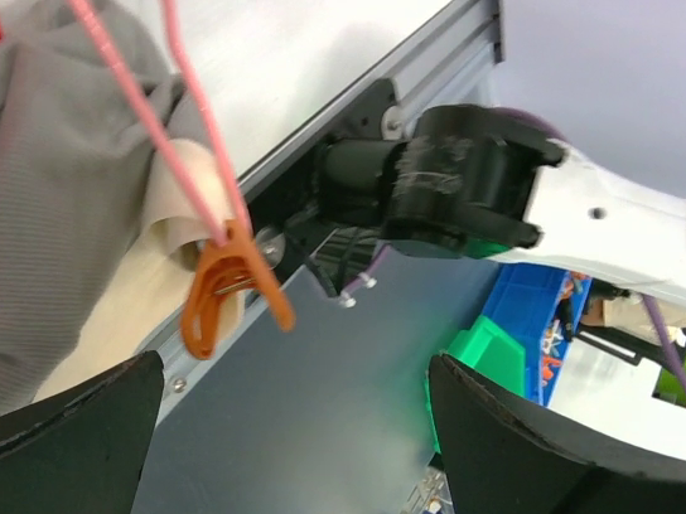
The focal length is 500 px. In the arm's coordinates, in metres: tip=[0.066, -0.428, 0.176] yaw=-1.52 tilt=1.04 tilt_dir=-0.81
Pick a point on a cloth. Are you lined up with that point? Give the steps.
Cloth: pixel (32, 148)
Where the gripper would land if lowered straight down: (61, 283)
Offset right in the picture ≈ -0.035 m
Offset up in the picture ≈ 0.062 m
Picture right, in the arm's axes = (cos(yaw), sin(yaw)) = (cos(-1.52), sin(-1.52)) = (0.051, -0.999)
Picture up, in the arm's axes = (-sin(yaw), cos(yaw)) = (0.999, 0.051)
Move = offset right × picture right + offset up × picture up = -0.035 × (0.051, -0.999) + 0.062 × (0.999, 0.051) = (0.060, 0.038) m
Goal = tip + move = (0.066, -0.428) + (0.060, 0.038) = (0.126, -0.390) m
Distance to move = √(0.060² + 0.038²) = 0.071 m
Lined up (within 0.02 m)? 0.071 ≥ 0.02, so no
